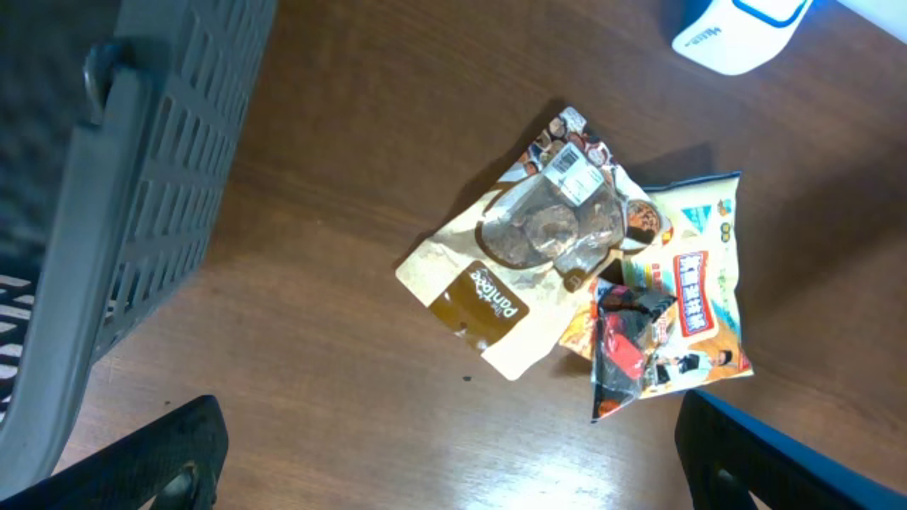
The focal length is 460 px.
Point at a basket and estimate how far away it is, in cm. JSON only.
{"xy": [111, 179], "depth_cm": 14.0}
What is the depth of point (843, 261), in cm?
53.8
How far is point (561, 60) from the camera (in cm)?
44.6
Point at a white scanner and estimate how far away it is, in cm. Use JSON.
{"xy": [739, 33], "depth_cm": 41.9}
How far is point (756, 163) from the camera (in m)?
0.502
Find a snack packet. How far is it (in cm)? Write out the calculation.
Pixel: (496, 274)
Edge pixels: (453, 329), (618, 164)
Span in the image = sqrt((618 - 453)^2 + (329 - 164)^2) = 233 px
Real span: about 22.1 cm
Distance from the camera = focal length * real span / span in the image = 460 * 22.1 / 233 = 43.6 cm
